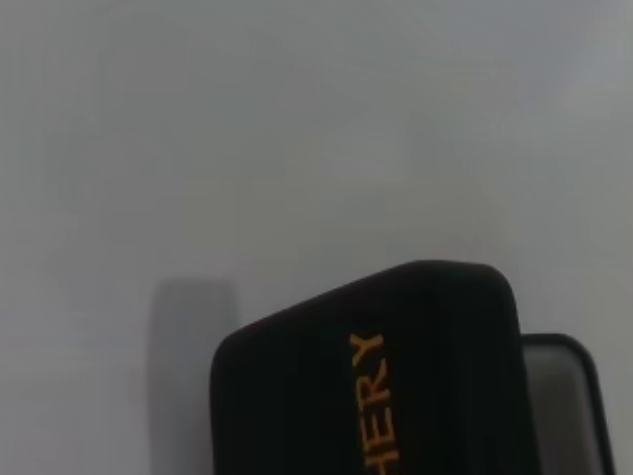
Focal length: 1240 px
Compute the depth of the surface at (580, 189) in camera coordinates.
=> About 11.9 inches
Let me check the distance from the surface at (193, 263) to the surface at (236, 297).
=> About 0.5 inches
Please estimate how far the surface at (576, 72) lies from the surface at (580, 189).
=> About 1.2 inches
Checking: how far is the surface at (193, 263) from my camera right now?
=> About 10.4 inches
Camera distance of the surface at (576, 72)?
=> About 12.3 inches
